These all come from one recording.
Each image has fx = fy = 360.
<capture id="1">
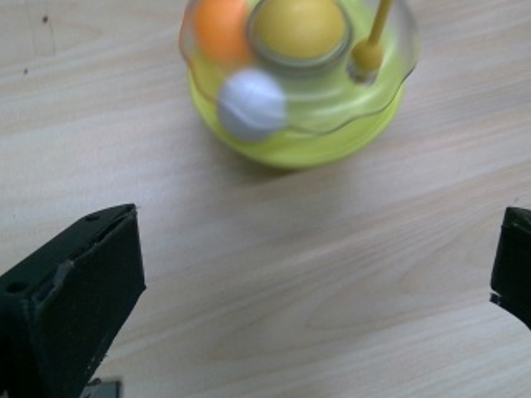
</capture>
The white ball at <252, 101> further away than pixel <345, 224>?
No
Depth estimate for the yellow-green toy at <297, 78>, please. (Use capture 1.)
~12.0 cm
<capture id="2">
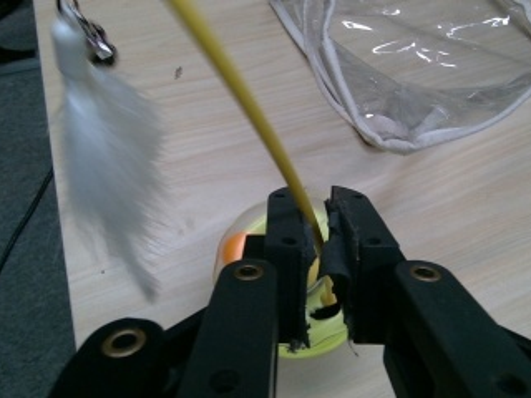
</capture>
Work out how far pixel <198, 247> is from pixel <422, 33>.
~31.1 cm
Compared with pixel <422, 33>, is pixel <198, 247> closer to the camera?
Yes
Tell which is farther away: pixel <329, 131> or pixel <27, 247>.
Pixel <27, 247>
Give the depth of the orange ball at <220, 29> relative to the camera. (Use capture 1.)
~12.6 cm
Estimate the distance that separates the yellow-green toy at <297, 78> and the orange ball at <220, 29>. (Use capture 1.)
~3.3 cm
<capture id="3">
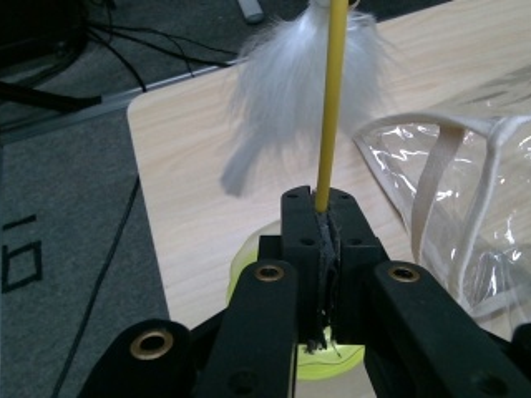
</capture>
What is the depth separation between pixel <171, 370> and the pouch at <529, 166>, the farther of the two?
~29.2 cm
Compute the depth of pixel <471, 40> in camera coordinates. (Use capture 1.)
~20.5 cm
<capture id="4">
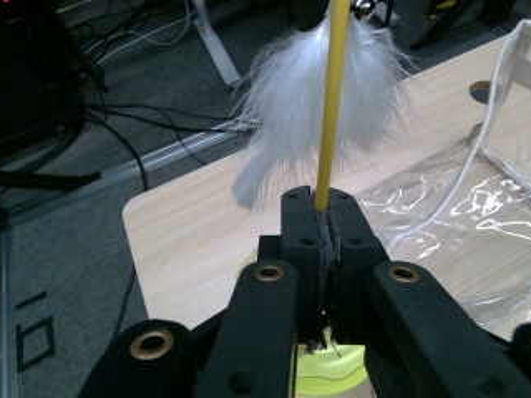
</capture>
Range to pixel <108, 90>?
~163.1 cm
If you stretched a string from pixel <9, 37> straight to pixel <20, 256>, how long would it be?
~72.0 cm
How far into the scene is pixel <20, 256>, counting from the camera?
~126.2 cm
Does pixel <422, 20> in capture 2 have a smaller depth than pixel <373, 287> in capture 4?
No
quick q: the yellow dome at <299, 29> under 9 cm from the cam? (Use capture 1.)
No
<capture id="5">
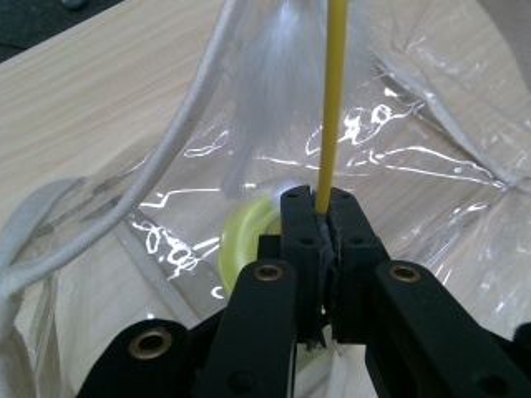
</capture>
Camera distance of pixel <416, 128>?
~28.0 cm
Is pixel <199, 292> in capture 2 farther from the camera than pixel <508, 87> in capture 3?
No
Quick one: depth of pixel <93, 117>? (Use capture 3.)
~125.4 cm
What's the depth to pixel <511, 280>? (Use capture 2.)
~24.5 cm
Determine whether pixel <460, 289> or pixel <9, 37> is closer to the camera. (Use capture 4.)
Pixel <460, 289>
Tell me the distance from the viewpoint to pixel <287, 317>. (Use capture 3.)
~6.1 cm
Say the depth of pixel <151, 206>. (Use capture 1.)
~16.2 cm
